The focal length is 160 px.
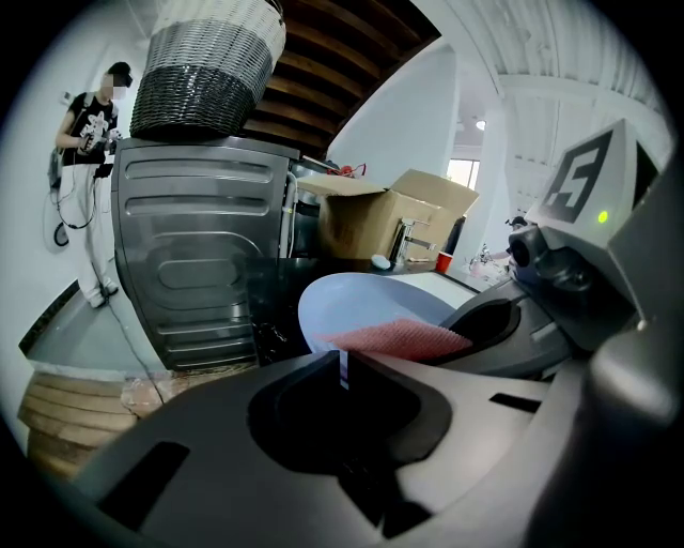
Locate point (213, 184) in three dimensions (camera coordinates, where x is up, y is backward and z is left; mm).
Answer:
(232, -315, 337)

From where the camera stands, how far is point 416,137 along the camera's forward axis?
0.98m

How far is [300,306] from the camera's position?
16.9 cm

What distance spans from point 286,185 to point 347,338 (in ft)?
1.75

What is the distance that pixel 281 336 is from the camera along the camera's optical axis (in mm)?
171

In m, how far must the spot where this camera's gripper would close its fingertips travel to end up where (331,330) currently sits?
0.09

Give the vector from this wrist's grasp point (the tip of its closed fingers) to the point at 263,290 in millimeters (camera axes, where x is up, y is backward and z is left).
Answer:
(28, -134, 139)

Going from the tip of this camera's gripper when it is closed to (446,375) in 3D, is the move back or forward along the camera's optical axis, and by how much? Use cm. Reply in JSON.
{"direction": "back", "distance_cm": 5.2}

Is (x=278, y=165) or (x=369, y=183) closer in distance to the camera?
(x=278, y=165)

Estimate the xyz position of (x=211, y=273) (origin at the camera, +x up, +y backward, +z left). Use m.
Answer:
(0.004, -0.402, 0.398)

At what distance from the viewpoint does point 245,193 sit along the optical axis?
37.1 cm

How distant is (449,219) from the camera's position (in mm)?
696

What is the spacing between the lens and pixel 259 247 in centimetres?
45.8

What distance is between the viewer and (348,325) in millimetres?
211

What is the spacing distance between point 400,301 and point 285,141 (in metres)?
2.32

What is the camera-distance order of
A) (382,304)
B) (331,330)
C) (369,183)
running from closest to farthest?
(331,330)
(382,304)
(369,183)

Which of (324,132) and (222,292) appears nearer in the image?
(222,292)

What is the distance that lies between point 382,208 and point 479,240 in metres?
1.56

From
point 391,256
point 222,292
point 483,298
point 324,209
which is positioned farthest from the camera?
point 324,209

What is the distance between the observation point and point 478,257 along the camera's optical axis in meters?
1.43

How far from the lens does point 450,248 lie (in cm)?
158.4

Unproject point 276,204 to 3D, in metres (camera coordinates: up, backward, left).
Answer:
(0.206, -0.433, 0.201)

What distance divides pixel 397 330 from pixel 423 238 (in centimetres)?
68.2

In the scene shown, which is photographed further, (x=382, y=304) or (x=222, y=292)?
(x=222, y=292)

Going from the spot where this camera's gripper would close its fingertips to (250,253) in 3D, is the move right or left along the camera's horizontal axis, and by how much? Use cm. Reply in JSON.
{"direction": "left", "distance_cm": 29.4}

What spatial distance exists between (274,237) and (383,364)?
48.8cm

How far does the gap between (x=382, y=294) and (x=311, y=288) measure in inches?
5.60
